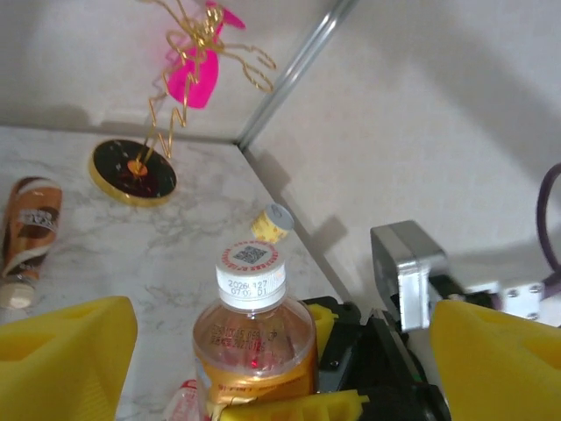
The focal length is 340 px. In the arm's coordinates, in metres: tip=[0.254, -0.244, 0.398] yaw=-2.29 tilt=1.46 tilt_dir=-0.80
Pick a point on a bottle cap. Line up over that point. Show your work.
Bottle cap: pixel (250, 267)
Going straight down, the gripper lands: below the picture
Error right in the picture: about 0.003 m
Error up in the picture: about 0.040 m
Picture right, in the arm's axes = (cos(yaw), sin(yaw)) = (cos(-2.29), sin(-2.29)) = (-0.659, -0.752)
Picture up, in the arm's axes = (-sin(yaw), cos(yaw)) = (0.752, -0.659)
Move = error right * picture right + error up * picture up = 0.003 * (-0.659, -0.752) + 0.040 * (0.752, -0.659) = (0.028, -0.029) m
Goal = tip + move = (0.254, -0.244) + (0.028, -0.029) = (0.282, -0.273) m
Length of the move = sqrt(0.028^2 + (-0.029)^2) = 0.040 m
Lined up already (within 0.02 m)? 0.040 >= 0.02, so no
